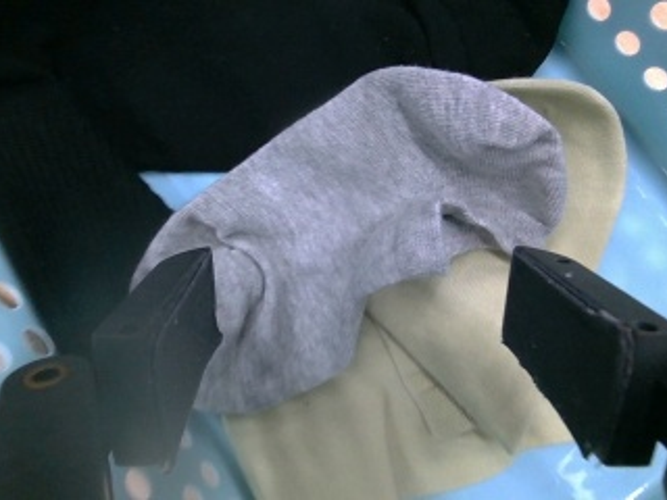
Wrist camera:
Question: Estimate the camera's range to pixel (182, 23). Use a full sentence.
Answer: From the lens, pixel (182, 23) is about 16.2 centimeters away.

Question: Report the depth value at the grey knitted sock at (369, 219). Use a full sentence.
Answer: In this image, the depth of the grey knitted sock at (369, 219) is roughly 15.2 centimeters.

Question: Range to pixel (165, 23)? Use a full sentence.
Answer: Relative to the camera, pixel (165, 23) sits at a depth of 16.2 centimeters.

